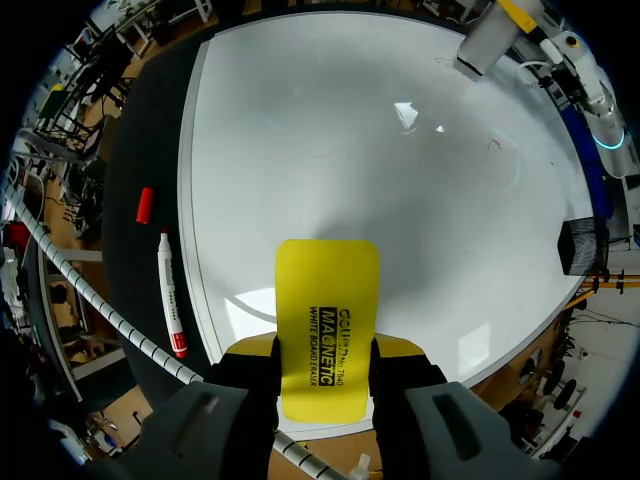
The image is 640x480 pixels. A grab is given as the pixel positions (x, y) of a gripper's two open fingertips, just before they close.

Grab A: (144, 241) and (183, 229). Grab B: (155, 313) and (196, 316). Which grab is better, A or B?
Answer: B

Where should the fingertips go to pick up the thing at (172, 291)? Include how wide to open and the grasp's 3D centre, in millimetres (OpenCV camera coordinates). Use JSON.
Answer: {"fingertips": [[152, 296], [193, 290]], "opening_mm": 62, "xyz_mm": [-150, 48, 161]}

